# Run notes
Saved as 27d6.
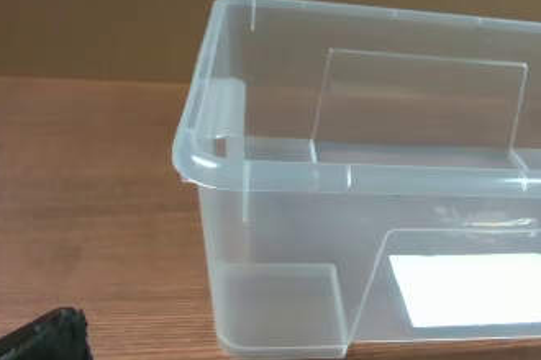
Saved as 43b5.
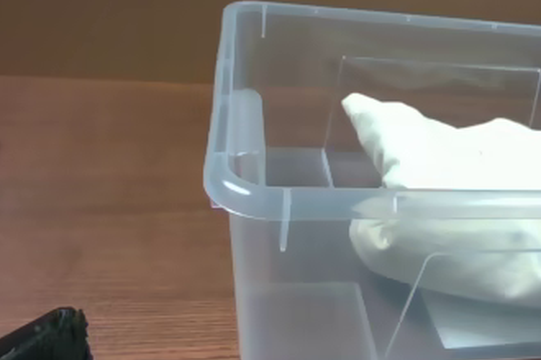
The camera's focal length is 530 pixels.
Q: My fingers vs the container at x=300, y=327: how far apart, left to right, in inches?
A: left by 0.9
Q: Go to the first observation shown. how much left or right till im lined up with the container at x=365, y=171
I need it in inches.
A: right by 0.3
